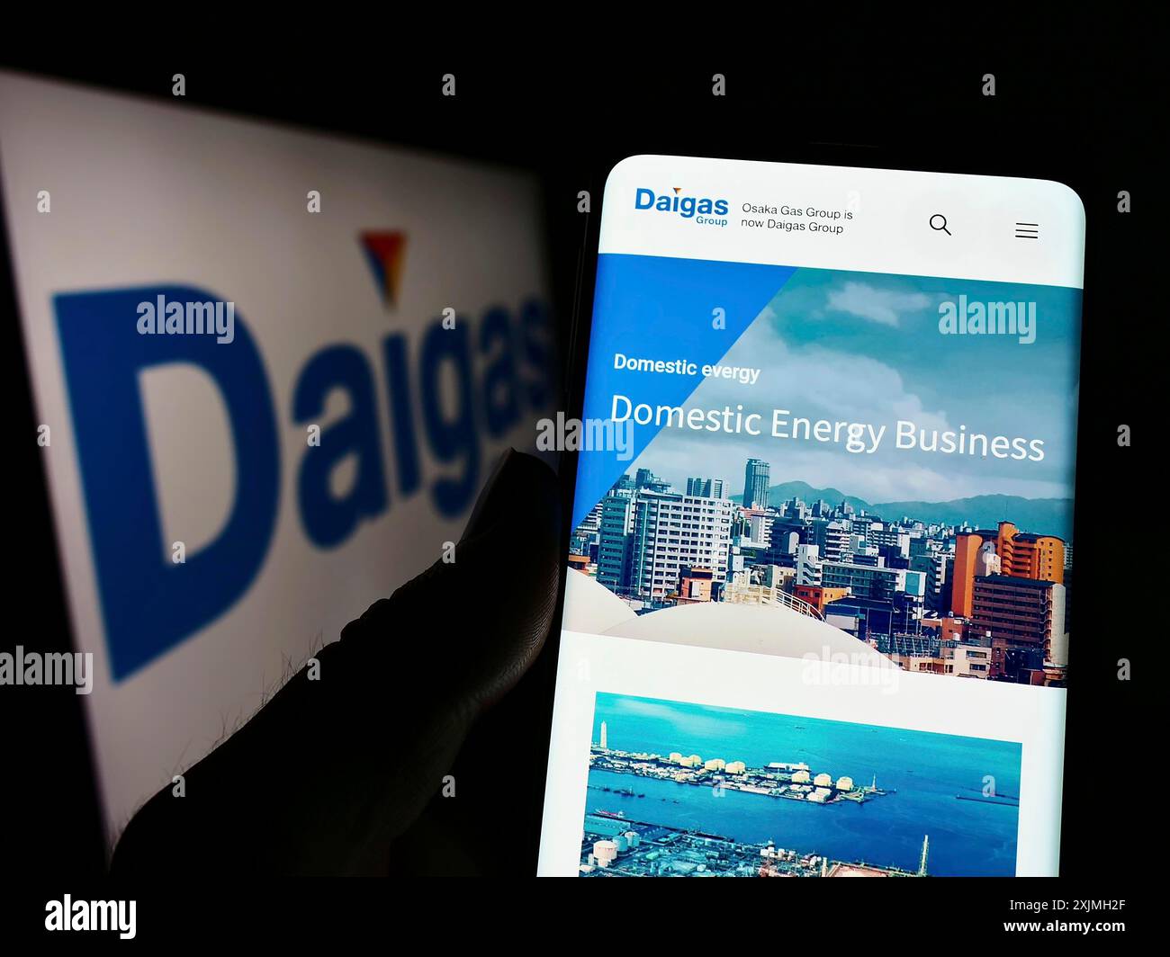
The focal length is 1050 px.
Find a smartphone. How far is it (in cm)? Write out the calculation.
Location: (819, 524)
Edges: (784, 875), (860, 174)
Apparent size = sqrt((860 - 784)**2 + (875 - 174)**2) = 705 px
Actual size ~ 10.2 cm
Distance from the camera = focal length * actual size / apparent size = 1050 * 10.2 / 705 = 15.2 cm
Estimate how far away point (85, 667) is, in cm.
21.3
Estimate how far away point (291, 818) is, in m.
0.15
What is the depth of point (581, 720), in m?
0.15
